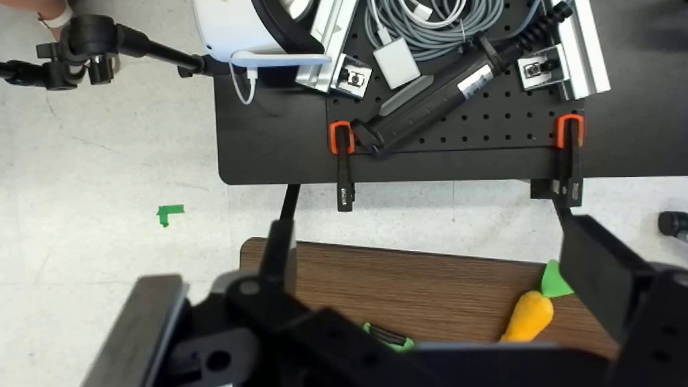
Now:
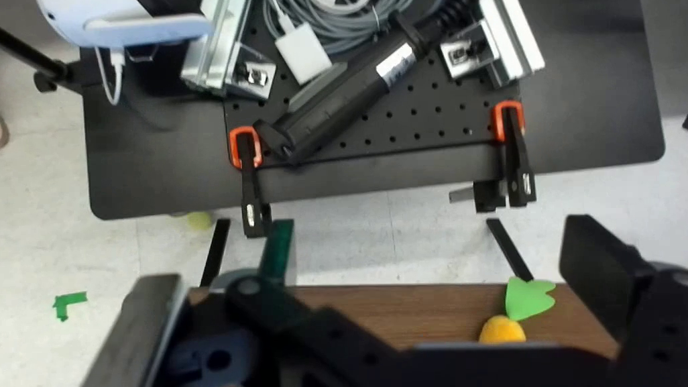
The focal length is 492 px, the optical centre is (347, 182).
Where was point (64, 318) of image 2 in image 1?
[165, 224]
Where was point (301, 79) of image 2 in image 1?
[392, 84]
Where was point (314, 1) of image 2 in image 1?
[410, 16]
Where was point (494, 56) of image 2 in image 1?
[564, 77]
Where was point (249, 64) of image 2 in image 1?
[349, 68]
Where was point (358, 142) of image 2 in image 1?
[435, 139]
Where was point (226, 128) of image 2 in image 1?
[327, 120]
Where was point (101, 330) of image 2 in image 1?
[195, 237]
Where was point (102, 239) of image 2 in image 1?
[197, 161]
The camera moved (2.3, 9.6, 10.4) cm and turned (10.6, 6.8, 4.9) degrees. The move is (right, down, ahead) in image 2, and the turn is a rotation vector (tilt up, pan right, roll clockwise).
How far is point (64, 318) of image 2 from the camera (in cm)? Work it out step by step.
Match in image 1: (165, 224)
Lens distortion: small
With the camera's turn undone = (165, 224) rotated by (-10.6, -6.8, -4.9) degrees = (95, 343)
Disparity in x = 95 - 64 = 31 px
Pixels from centre = 95 - 347 = -252 px
Depth = (focal length * move right - pixels from centre * move ahead) / disparity = (492 * 2.3 - (-252) * 10.4) / 31 = (1131.6 - (-2620.8)) / 31 = 3752.4 / 31 = 121.0 cm
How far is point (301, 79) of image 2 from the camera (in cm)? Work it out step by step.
Match in image 1: (392, 84)
Lens distortion: small
With the camera's turn undone = (392, 84) rotated by (-10.6, -6.8, -4.9) degrees = (329, 176)
Disparity in y = 176 - 79 = 97 px
Pixels from centre = 176 - 182 = -6 px
Depth = (focal length * move down - pixels from centre * move ahead) / disparity = (492 * 9.6 - (-6) * 10.4) / 97 = (4723.2 - (-62.4)) / 97 = 4785.6 / 97 = 49.3 cm
